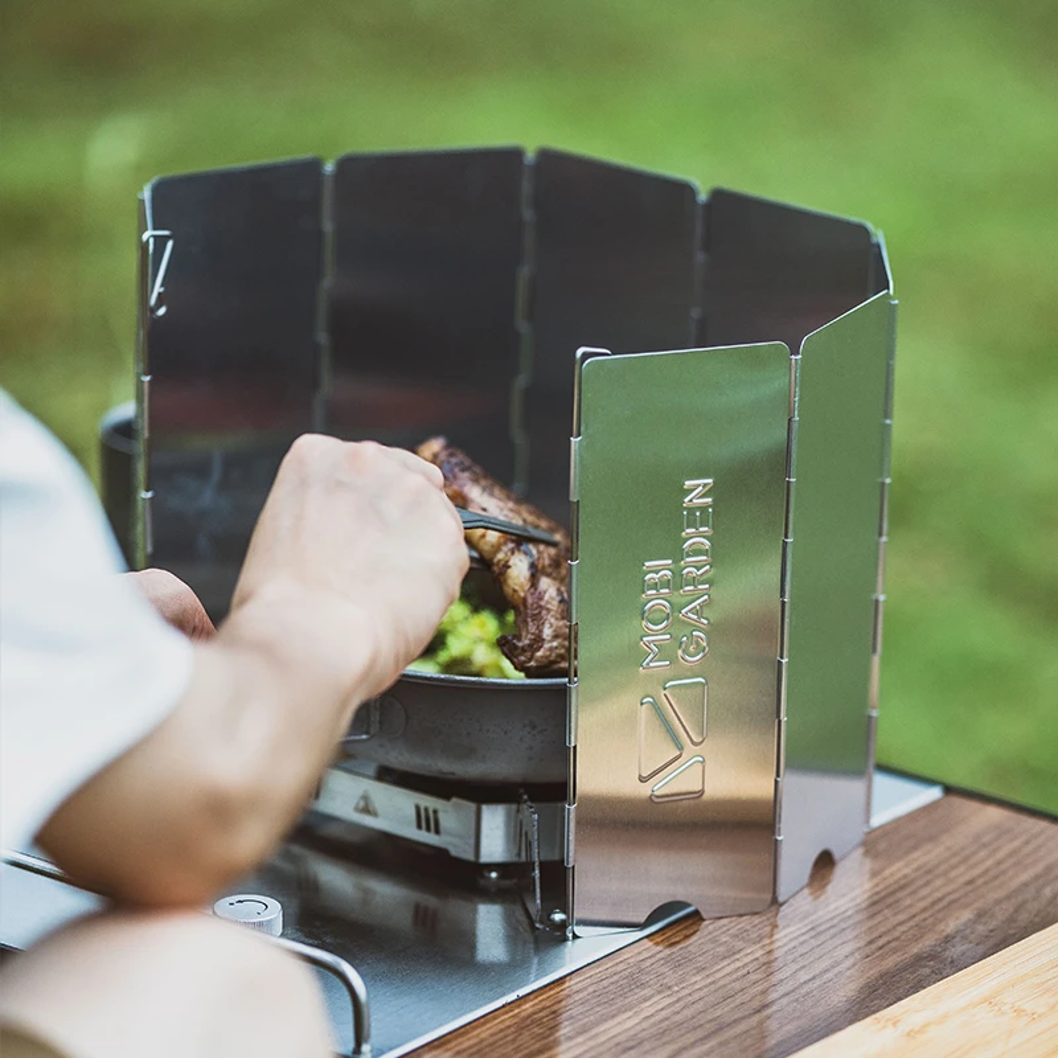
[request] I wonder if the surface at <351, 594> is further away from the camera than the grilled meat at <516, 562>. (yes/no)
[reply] no
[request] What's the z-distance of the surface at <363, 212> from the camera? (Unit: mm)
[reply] 1195 millimeters
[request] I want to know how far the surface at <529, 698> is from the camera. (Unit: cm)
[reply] 97.4 centimeters
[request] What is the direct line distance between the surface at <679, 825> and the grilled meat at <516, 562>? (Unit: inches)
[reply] 5.3 inches
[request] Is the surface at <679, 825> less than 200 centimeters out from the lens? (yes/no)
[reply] yes
